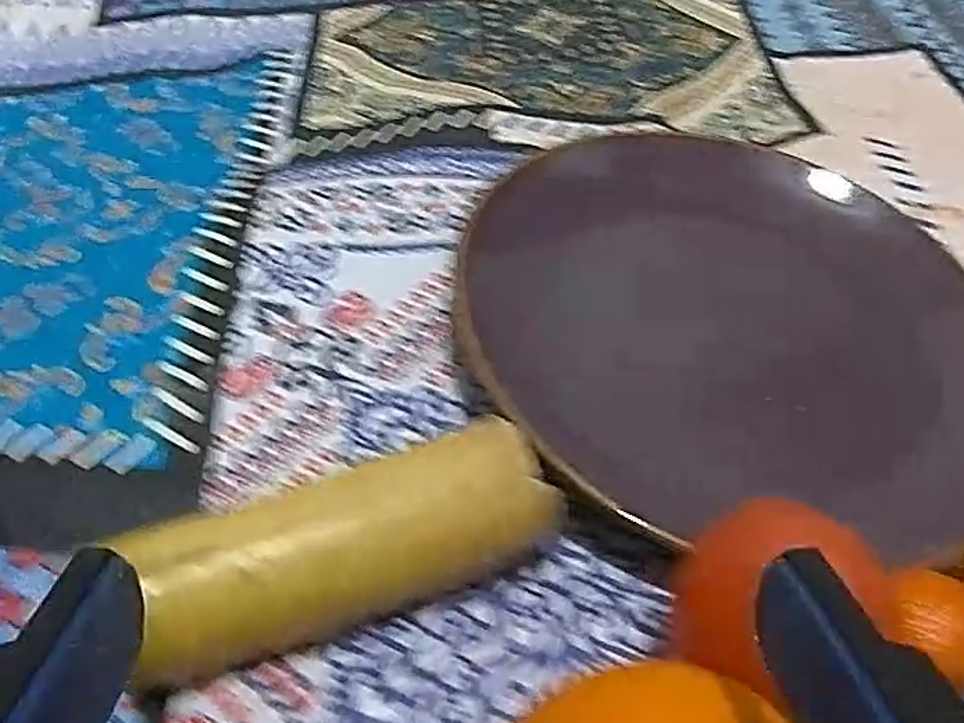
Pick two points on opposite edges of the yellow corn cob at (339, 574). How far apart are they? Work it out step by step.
Physical span ≈ 3.3 cm
Edge pixels: (309, 481), (356, 626)
Span in the image = √((356 - 309)² + (626 - 481)²) = 152 px
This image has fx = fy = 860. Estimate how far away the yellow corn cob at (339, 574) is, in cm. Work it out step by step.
Distance from the camera = focal length · physical span / span in the image = 860 · 3.3 / 152 = 18.7 cm
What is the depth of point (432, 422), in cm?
23.5
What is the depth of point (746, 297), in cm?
27.5
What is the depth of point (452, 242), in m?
0.28
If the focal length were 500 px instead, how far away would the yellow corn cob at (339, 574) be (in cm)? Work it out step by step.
Distance from the camera = focal length · physical span / span in the image = 500 · 3.3 / 152 = 10.9 cm
